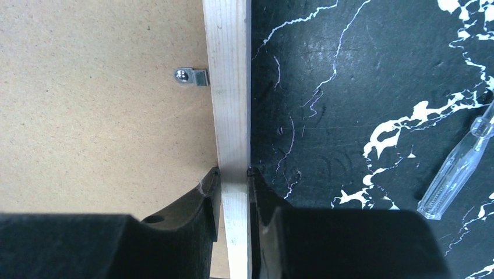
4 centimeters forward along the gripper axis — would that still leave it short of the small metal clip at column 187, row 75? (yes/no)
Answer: No
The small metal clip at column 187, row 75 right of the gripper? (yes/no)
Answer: No
